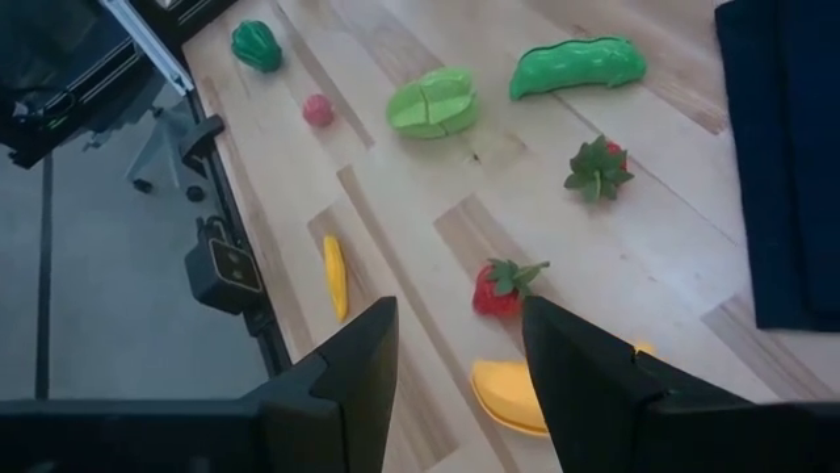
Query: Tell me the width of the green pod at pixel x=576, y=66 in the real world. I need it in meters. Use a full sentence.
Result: The width across the green pod at pixel x=576, y=66 works out to 0.033 m.
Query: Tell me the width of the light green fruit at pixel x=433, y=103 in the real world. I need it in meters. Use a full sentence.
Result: The width across the light green fruit at pixel x=433, y=103 works out to 0.046 m.
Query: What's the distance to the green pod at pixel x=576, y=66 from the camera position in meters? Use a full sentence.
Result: In this image, the depth of the green pod at pixel x=576, y=66 is roughly 0.301 m.
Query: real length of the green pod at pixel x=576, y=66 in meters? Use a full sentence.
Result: Lengthwise, the green pod at pixel x=576, y=66 comes in at around 0.087 m.
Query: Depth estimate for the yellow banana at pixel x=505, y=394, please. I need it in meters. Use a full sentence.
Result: Relative to the camera, the yellow banana at pixel x=505, y=394 sits at a depth of 0.222 m.
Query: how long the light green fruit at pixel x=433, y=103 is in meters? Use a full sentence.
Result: At its longest, the light green fruit at pixel x=433, y=103 measures roughly 0.072 m.
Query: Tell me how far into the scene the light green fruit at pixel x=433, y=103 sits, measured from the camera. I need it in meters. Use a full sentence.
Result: The camera depth at the light green fruit at pixel x=433, y=103 is 0.317 m.
